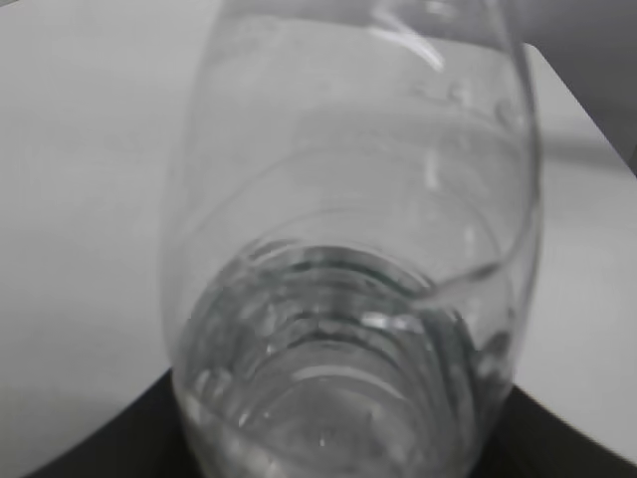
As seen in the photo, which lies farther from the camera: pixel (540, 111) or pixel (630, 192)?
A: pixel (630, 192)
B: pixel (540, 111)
B: pixel (540, 111)
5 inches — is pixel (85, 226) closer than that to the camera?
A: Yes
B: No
B: No
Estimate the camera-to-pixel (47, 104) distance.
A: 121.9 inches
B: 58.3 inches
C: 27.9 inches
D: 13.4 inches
D: 13.4 inches
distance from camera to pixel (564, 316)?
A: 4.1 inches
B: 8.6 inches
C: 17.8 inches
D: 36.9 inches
B: 8.6 inches
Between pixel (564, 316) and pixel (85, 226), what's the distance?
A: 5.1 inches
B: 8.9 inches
B: 8.9 inches
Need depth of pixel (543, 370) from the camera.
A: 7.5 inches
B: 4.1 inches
A: 7.5 inches
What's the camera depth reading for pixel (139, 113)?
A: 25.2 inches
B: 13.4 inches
B: 13.4 inches
